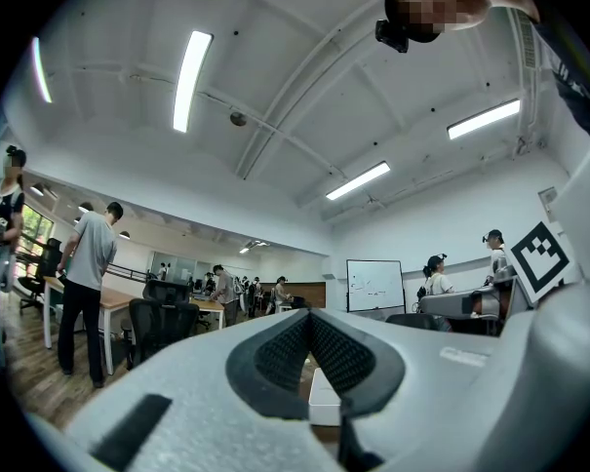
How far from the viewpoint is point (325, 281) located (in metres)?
4.037

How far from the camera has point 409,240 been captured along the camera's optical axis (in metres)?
2.429

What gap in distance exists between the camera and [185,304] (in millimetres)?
853

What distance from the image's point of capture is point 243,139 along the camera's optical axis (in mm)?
2243

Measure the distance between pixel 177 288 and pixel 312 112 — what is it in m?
2.501

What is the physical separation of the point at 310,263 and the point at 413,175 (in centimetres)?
381.3

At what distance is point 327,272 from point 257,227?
2.148 m

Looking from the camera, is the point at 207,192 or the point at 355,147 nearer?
the point at 355,147

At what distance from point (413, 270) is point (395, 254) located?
50.4cm

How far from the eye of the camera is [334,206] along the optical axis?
3.734m

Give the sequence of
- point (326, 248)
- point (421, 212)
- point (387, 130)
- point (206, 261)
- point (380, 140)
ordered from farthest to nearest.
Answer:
point (206, 261)
point (326, 248)
point (421, 212)
point (380, 140)
point (387, 130)

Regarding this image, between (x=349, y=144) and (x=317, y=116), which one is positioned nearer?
(x=317, y=116)

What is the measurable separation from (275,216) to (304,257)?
2.289 metres

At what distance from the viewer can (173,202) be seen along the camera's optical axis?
6.854 feet

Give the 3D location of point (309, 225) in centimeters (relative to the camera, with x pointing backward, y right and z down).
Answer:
(-374.5, 37.4, -26.5)

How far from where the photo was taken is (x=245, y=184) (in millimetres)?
2962

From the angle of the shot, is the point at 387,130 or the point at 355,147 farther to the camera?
the point at 355,147

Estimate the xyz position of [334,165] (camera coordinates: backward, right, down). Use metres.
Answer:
(-2.569, 0.741, -1.343)

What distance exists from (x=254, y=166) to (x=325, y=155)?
4.374 ft

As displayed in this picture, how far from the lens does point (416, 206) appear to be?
2397mm

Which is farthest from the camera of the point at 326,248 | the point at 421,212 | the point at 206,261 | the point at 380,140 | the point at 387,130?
the point at 206,261

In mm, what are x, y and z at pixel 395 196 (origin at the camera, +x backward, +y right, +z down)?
(-2595, 2049, -827)

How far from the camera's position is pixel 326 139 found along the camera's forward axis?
212.0cm
